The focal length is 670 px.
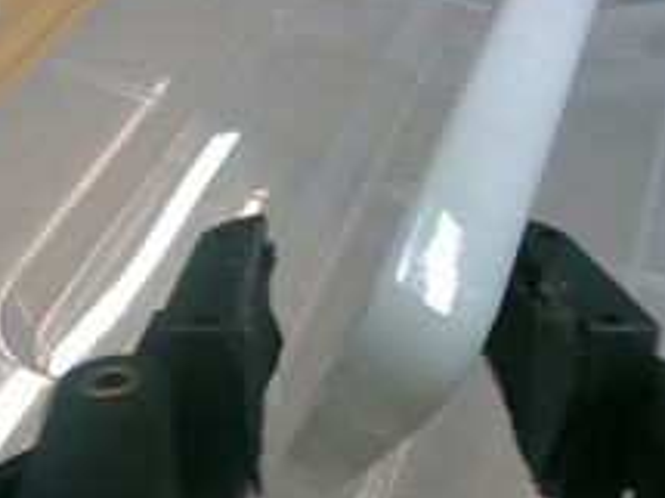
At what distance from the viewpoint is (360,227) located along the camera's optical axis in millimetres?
337

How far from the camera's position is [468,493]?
27.3cm

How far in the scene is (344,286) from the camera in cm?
31.9

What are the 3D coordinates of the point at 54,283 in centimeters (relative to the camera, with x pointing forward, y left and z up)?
(32.1, 13.4, -1.7)

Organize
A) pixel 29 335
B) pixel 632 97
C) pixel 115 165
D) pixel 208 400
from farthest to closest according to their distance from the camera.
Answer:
1. pixel 632 97
2. pixel 115 165
3. pixel 29 335
4. pixel 208 400

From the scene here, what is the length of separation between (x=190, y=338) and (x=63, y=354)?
9.66 inches

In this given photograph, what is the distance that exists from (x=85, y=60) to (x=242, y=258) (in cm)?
35.5

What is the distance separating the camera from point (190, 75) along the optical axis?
15.91 inches

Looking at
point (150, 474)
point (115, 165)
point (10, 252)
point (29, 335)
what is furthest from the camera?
point (115, 165)

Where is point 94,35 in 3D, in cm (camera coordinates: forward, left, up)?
(42.3, 14.8, 13.2)

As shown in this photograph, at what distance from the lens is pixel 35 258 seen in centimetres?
32.9

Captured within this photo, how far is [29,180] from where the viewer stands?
0.357 m

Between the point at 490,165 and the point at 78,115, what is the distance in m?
0.337

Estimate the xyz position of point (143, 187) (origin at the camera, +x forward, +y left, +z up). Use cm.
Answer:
(35.7, 10.0, 3.2)

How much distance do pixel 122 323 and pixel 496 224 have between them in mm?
249

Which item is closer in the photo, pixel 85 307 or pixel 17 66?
pixel 85 307

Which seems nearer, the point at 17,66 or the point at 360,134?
the point at 360,134

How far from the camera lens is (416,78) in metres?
0.399

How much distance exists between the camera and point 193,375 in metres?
0.081

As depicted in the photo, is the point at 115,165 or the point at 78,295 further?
the point at 115,165

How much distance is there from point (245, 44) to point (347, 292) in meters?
0.188

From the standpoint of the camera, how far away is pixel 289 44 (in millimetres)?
418

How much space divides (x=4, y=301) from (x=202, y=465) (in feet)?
0.883
